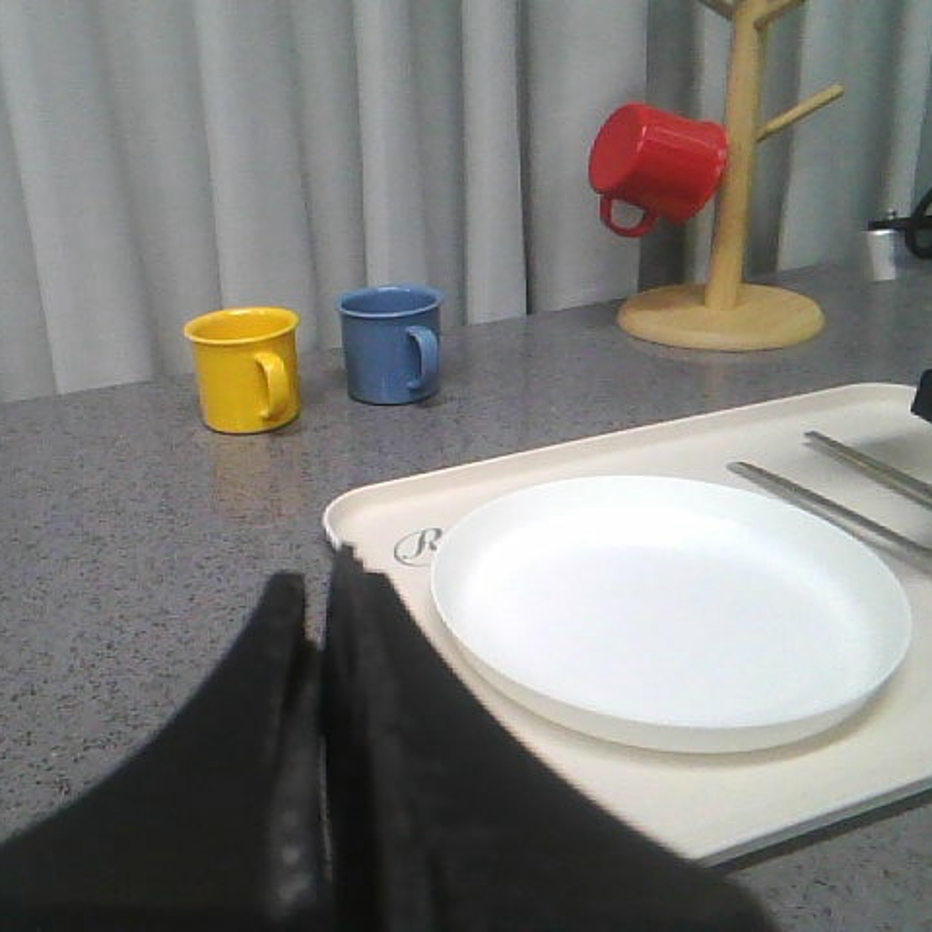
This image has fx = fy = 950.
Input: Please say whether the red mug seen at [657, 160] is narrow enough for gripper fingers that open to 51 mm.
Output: no
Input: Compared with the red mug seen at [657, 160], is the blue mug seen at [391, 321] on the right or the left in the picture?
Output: left
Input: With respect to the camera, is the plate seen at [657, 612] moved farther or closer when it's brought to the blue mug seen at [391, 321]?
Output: farther
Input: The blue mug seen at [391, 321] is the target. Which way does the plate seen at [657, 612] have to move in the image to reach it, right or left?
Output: left
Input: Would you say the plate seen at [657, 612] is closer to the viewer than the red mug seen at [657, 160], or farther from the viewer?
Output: closer
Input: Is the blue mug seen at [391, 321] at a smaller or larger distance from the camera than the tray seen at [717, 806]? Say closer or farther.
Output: farther
